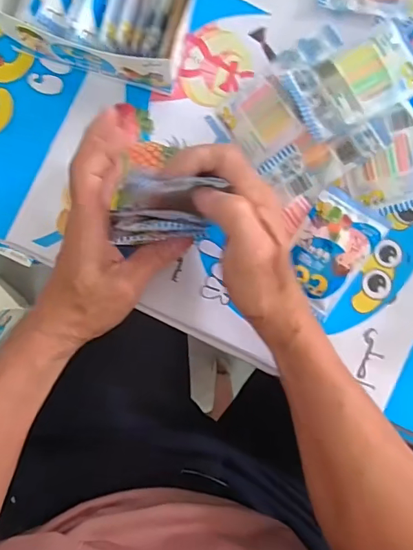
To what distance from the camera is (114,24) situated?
33.8cm

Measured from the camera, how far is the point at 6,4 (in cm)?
35.4

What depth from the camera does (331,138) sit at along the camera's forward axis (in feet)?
1.223

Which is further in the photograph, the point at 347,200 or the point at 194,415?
the point at 194,415

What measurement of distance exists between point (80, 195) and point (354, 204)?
0.226m

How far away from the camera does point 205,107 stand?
1.340 feet

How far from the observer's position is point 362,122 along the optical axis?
371mm

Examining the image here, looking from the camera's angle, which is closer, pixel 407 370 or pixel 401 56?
pixel 401 56

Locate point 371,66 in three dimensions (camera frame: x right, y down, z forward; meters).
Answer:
(0.131, -0.165, 0.366)

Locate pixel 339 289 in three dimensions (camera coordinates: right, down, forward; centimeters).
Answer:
(11.6, 1.3, 40.8)

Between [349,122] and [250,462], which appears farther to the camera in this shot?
[250,462]

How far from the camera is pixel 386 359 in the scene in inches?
16.61

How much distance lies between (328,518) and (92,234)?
0.265m

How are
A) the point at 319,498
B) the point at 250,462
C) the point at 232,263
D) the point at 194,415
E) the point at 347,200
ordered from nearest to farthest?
the point at 232,263 → the point at 319,498 → the point at 347,200 → the point at 250,462 → the point at 194,415

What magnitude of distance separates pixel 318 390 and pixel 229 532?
0.130 meters

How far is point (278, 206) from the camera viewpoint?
311mm

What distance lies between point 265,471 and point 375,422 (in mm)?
161

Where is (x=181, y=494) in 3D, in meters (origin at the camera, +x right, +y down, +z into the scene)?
(-0.020, 0.182, 0.388)

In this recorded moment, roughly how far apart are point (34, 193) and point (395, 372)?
35.6 cm

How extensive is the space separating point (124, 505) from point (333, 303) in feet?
0.782

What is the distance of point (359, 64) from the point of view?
0.368 metres

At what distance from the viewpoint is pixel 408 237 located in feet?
1.399

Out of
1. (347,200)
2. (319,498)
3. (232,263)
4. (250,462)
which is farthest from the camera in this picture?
(250,462)
